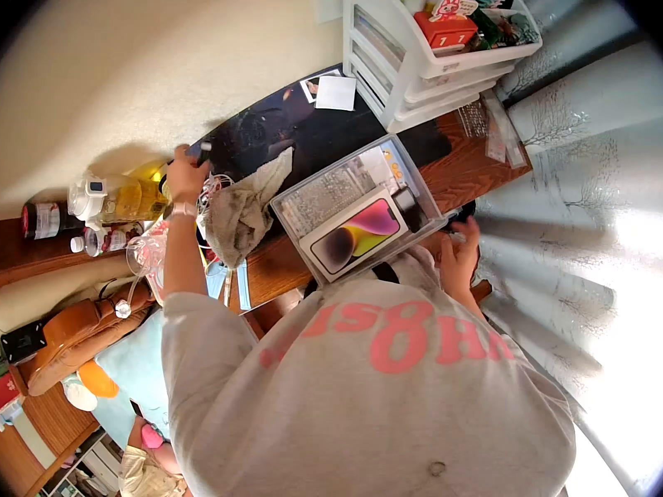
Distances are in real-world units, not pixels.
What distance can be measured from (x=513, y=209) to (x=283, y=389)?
101.0cm

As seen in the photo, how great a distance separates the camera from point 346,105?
1.524 ft

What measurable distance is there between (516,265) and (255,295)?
1.063 metres

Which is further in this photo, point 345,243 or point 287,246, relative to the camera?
point 287,246

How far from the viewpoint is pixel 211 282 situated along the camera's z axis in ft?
1.702

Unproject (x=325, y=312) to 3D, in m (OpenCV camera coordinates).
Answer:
(-0.007, 0.076, 0.292)

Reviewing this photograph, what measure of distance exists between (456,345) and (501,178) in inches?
18.30

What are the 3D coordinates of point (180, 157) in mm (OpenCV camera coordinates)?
(-267, -166, 371)

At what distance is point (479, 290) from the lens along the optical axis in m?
1.247

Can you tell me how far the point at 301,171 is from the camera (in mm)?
502

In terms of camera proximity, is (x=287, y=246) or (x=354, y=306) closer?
(x=354, y=306)

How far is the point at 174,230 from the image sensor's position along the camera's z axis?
348 millimetres

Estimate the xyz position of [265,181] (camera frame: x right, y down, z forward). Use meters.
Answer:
(-0.132, -0.137, 0.487)

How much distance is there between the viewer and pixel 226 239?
0.438 m

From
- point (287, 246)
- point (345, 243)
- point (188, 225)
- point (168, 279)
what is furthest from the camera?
point (287, 246)

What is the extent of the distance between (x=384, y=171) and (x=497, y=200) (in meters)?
0.757

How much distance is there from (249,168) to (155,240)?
26.6cm

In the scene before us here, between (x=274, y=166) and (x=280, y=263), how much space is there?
19.9 centimetres

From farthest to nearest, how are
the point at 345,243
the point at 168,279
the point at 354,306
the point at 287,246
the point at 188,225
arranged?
the point at 287,246, the point at 345,243, the point at 188,225, the point at 168,279, the point at 354,306

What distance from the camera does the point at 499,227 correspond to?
3.221ft

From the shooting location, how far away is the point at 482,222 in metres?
1.132

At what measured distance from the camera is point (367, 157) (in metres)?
0.439

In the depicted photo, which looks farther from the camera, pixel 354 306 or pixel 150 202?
pixel 150 202
